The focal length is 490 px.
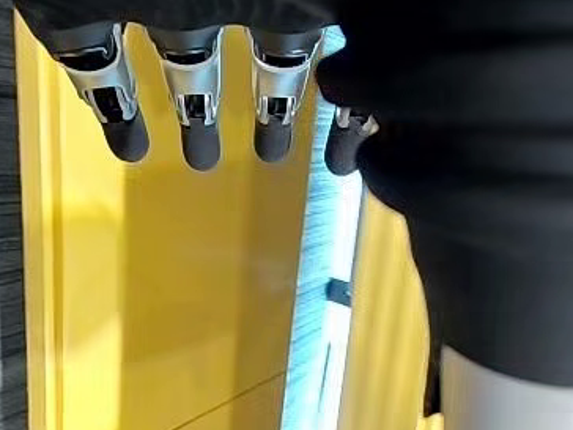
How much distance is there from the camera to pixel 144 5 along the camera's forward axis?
0.086 m

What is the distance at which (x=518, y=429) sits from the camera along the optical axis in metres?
0.068

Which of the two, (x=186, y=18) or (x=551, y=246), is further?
(x=186, y=18)

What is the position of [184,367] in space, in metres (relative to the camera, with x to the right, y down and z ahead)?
(-0.137, 0.207, 0.640)

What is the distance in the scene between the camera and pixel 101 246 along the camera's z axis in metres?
0.515

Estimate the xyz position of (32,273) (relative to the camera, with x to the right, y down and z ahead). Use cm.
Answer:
(-26.2, 5.9, 48.0)

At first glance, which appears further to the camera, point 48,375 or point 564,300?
point 48,375

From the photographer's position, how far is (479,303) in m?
0.064

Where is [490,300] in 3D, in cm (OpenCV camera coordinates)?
(2.5, 1.1, 6.3)

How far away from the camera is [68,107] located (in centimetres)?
46.8

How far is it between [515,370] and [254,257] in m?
0.688

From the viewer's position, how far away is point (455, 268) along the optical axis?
65mm

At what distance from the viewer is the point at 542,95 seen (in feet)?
0.171

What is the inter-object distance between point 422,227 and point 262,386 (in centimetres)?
79.2

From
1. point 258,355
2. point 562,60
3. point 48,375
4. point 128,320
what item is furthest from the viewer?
point 258,355

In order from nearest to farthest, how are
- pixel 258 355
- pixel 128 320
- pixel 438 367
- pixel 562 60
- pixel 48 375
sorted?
pixel 562 60, pixel 438 367, pixel 48 375, pixel 128 320, pixel 258 355

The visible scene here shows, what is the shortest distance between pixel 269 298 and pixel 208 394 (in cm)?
18.4

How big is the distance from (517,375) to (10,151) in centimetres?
68.0

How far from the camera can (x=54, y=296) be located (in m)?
0.473

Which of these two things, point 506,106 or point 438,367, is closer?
point 506,106

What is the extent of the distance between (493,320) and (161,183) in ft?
1.786

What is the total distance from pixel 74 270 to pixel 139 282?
8.9cm

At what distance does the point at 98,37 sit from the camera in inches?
4.54
